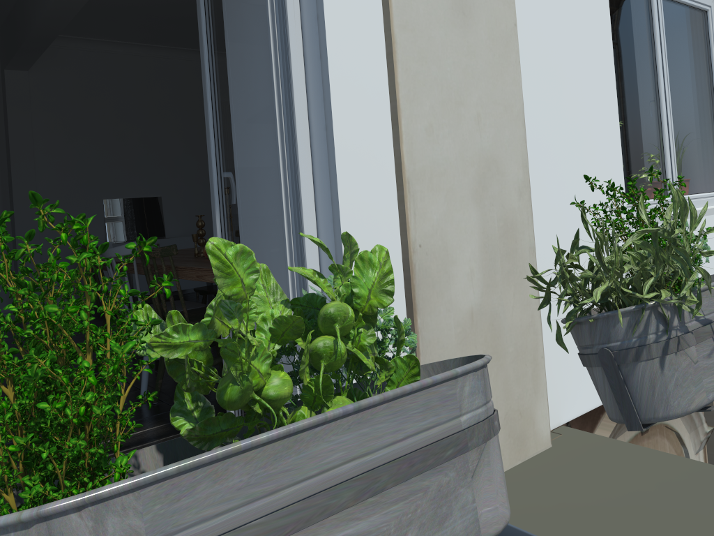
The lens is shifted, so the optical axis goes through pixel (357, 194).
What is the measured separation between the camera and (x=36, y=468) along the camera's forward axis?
410 mm

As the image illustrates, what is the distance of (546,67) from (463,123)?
707 millimetres

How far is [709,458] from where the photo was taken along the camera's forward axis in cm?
323

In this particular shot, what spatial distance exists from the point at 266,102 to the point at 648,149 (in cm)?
1297

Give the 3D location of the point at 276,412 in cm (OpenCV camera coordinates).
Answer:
(-7, 19, 53)

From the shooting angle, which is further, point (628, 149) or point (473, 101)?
point (628, 149)

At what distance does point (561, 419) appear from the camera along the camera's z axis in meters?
2.46

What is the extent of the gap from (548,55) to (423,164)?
988 mm

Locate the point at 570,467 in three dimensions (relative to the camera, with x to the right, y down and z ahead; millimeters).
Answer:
(725, 924, 2083)

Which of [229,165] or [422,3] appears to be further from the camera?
[229,165]

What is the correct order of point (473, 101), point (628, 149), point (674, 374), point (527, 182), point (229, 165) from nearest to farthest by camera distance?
point (674, 374) < point (473, 101) < point (527, 182) < point (628, 149) < point (229, 165)

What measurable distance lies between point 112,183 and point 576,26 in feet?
19.7

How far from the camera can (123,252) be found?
3.27 metres

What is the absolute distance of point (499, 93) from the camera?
220 centimetres

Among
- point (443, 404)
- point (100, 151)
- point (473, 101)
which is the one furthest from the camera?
point (100, 151)

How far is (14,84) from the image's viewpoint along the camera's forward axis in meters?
6.50

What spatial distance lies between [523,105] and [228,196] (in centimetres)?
1227

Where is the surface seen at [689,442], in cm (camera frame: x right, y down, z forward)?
(167, 124, 308)

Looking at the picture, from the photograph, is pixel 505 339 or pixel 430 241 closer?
pixel 430 241

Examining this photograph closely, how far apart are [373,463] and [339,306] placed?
0.44ft

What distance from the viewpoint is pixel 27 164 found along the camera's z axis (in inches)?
257

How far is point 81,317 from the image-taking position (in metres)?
0.42

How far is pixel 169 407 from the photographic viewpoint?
3.09 m
